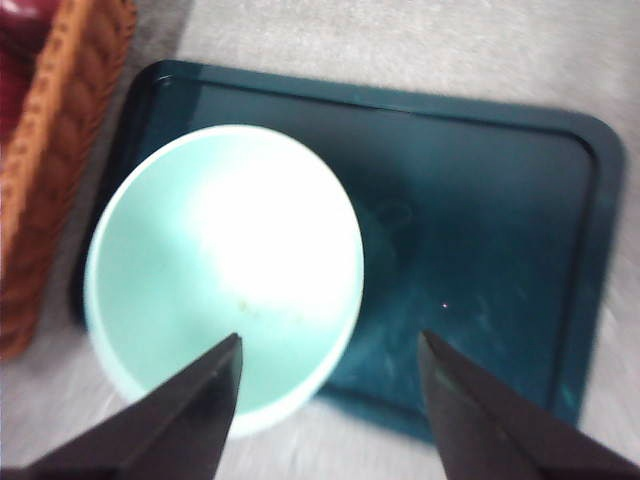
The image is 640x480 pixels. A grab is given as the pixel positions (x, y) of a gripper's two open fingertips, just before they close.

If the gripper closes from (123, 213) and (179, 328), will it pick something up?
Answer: No

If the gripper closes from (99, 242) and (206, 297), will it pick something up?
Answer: Yes

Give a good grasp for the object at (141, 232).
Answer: [[237, 260], [257, 114]]

